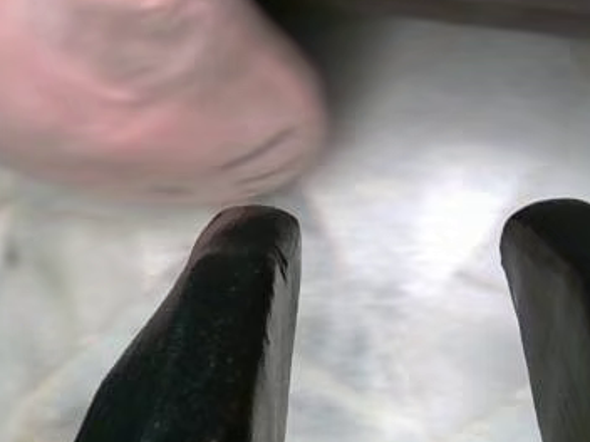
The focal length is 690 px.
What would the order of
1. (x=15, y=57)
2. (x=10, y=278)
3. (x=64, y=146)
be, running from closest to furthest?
1. (x=15, y=57)
2. (x=64, y=146)
3. (x=10, y=278)

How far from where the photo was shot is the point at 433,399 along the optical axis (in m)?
0.631

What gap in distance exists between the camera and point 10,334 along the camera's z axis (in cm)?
85.8

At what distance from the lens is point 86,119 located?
0.502 m

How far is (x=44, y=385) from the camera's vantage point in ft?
2.751

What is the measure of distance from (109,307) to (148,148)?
33.8cm

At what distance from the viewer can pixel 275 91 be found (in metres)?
0.516

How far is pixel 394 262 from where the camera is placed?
65.6 cm

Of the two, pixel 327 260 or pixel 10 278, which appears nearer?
pixel 327 260

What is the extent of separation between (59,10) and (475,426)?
482 mm

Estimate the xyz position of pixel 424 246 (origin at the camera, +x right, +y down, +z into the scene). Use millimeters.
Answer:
(125, 24, 644)

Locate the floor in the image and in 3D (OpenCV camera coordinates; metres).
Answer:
(490,176), at (0.184, -0.042, 0.625)

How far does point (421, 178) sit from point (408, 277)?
3.80 inches

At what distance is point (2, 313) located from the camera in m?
0.863

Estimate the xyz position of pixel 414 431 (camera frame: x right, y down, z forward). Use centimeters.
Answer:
(11.3, 19.7, 63.7)

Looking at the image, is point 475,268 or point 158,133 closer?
point 158,133

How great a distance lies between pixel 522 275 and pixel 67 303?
79.9 centimetres

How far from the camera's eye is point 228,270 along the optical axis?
0.074m
